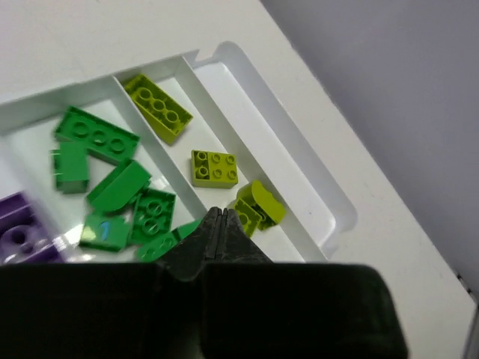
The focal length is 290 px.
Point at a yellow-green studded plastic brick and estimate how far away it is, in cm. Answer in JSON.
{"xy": [167, 117], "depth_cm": 29.2}
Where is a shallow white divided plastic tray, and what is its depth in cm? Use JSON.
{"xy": [240, 120], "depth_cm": 35.6}
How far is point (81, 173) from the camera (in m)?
0.22
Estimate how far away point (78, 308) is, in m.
0.03
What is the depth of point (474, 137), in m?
0.41
